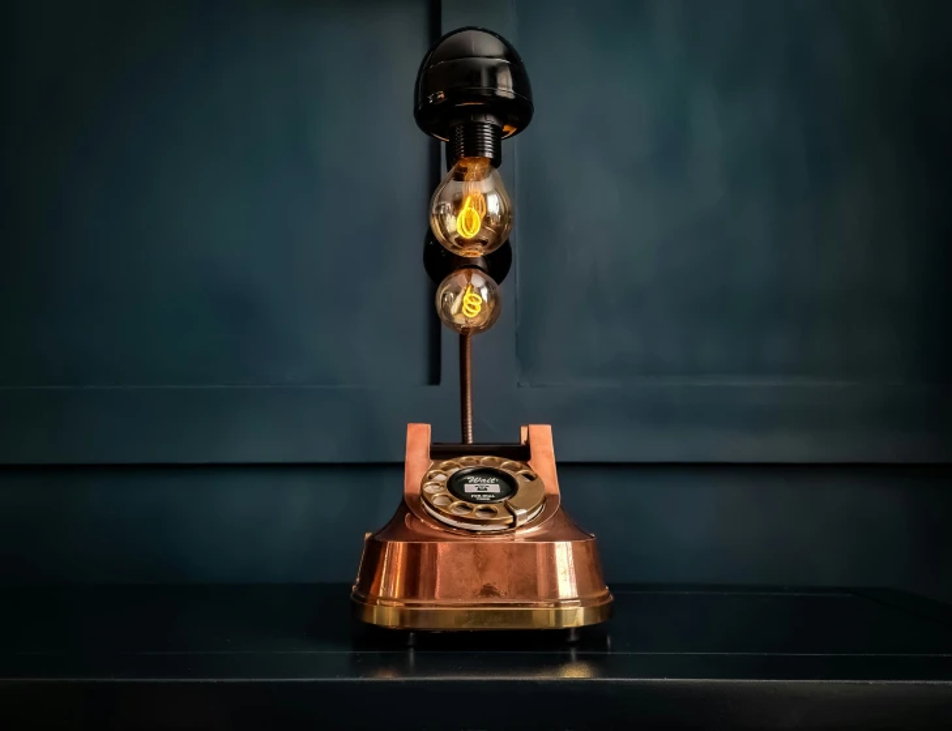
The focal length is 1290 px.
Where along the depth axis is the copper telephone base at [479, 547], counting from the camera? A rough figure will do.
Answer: Around 81 cm.
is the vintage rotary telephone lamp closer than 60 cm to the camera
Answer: No.
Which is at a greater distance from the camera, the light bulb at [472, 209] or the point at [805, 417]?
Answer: The point at [805, 417].
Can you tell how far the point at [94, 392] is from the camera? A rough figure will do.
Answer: Around 115 cm.
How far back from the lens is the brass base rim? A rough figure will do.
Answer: Around 80 cm.
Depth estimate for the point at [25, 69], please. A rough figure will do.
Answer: Around 118 cm.
